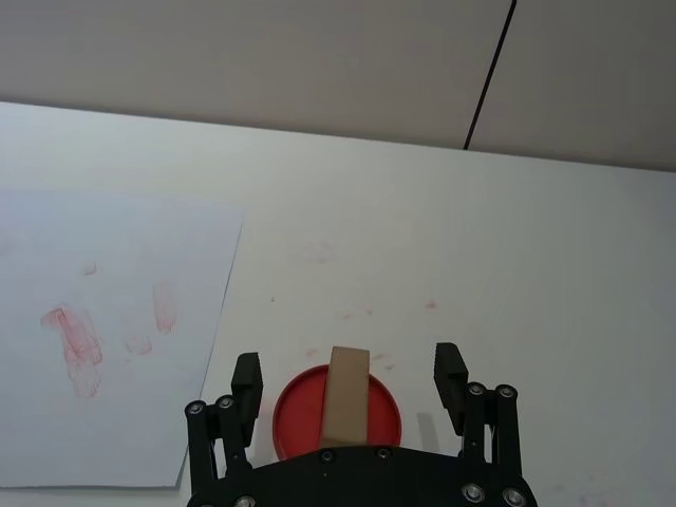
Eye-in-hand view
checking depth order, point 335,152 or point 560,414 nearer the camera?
point 560,414

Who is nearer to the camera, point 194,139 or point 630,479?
point 630,479

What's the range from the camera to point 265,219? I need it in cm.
32.2 cm

